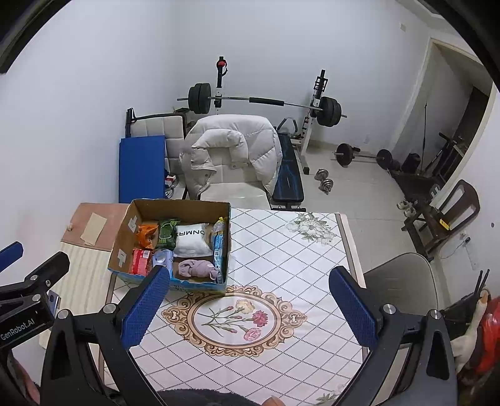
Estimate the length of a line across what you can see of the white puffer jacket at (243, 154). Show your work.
Actual size ≈ 58.8 cm
Opposite edges: (179, 158), (281, 152)
Apparent size = √((281 − 179)² + (158 − 152)²) = 102 px
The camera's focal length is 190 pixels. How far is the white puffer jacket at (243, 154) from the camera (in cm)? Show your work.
Depth = focal length × actual size / apparent size = 190 × 58.8 / 102 = 109.5 cm
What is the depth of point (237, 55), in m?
1.459
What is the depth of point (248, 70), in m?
1.596
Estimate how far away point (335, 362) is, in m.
0.382
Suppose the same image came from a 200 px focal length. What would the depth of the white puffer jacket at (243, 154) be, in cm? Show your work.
Depth = focal length × actual size / apparent size = 200 × 58.8 / 102 = 115.3 cm
